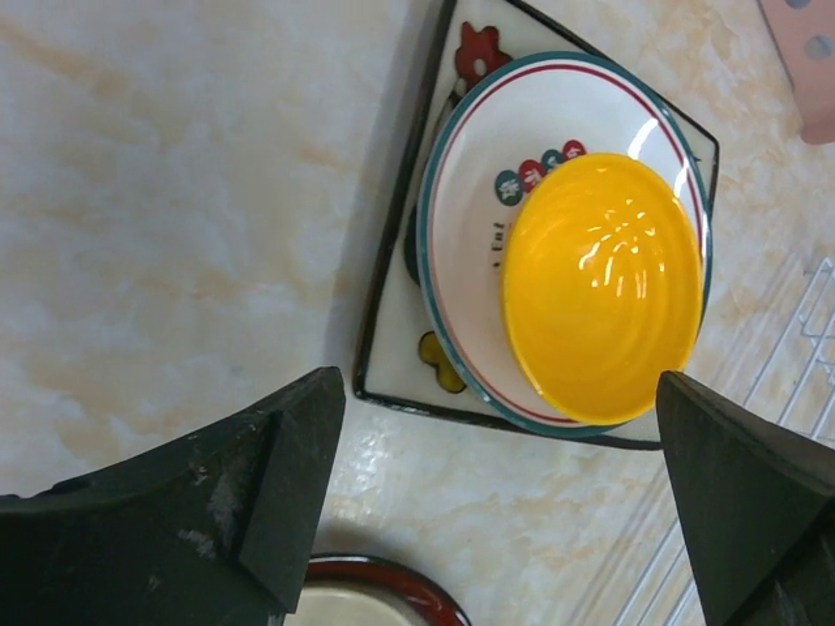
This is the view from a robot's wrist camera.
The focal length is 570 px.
The left/right gap between the gripper fingers and the yellow bowl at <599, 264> measures 51 millimetres to the right.
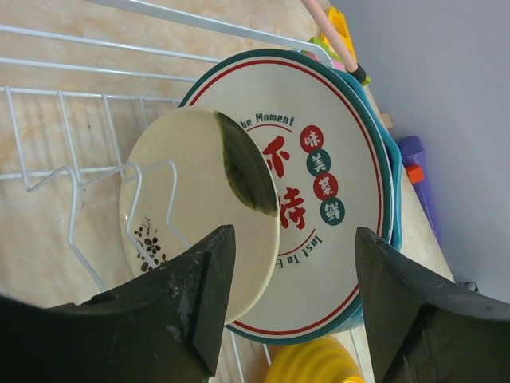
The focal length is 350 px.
The left/right gap between the gripper fingers and the yellow bowl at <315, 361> measures 21 millimetres to the right.
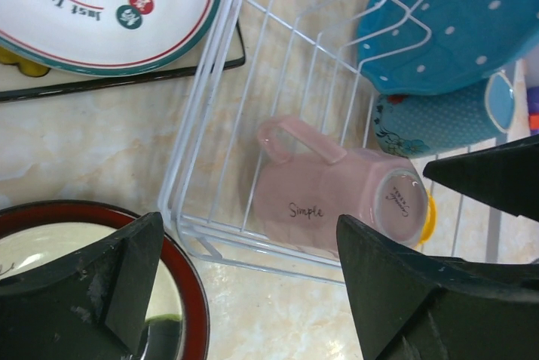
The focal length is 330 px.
The left/right gap between the gripper fingers and the blue polka-dot plate at <469, 35> measures 184 millimetres to the right.
